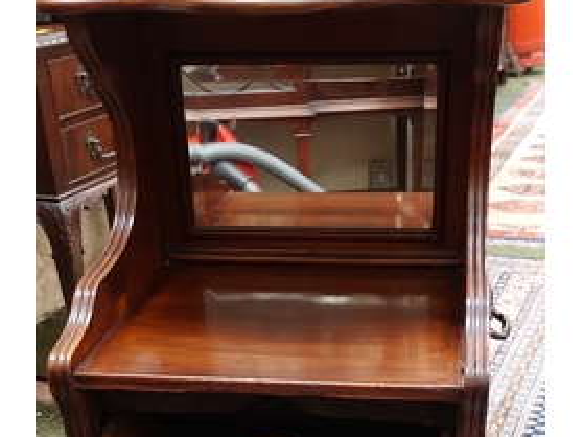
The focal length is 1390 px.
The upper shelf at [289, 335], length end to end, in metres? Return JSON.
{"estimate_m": 0.34}
